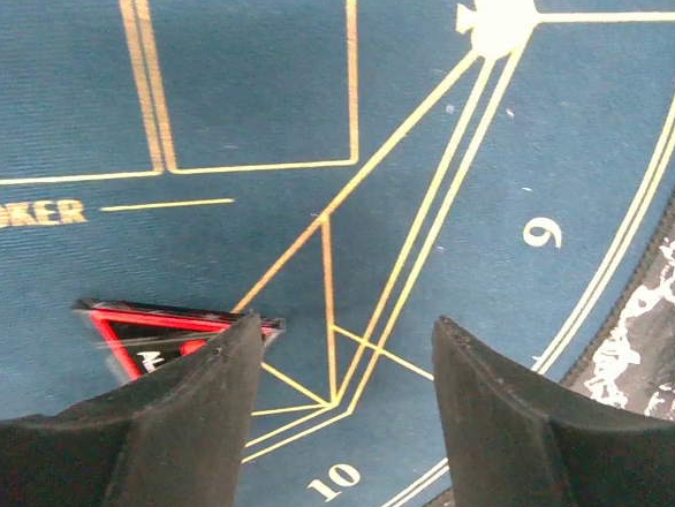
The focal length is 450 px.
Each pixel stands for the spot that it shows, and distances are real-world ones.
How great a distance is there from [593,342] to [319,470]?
0.14m

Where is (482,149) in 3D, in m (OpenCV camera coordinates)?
(0.050, -0.036, 0.157)

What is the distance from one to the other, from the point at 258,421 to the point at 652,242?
180 millimetres

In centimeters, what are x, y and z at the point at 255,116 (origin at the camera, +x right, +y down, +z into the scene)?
(-2.6, -4.3, 14.3)

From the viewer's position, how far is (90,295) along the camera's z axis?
0.16 m

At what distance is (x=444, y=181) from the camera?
15.9 cm

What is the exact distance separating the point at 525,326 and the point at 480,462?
10.9 cm

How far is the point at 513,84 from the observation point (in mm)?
149

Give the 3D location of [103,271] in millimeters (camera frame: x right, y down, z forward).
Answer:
(-80, 6, 155)

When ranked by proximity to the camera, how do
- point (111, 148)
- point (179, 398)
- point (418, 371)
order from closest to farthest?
point (179, 398) → point (111, 148) → point (418, 371)

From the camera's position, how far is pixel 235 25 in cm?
13.3

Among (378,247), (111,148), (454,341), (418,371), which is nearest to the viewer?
(454,341)

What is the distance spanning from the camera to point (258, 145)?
146 mm

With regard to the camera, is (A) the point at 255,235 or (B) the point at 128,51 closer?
(B) the point at 128,51

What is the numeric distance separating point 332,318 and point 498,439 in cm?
9.8

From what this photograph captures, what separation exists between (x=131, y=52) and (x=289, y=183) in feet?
0.19

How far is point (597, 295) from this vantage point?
0.616 ft

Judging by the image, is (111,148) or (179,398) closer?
(179,398)

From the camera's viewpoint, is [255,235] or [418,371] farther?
[418,371]

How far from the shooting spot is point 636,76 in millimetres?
154

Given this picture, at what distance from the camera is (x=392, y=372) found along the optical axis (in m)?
0.19

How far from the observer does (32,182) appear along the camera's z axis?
141 mm

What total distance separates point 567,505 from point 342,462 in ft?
0.53
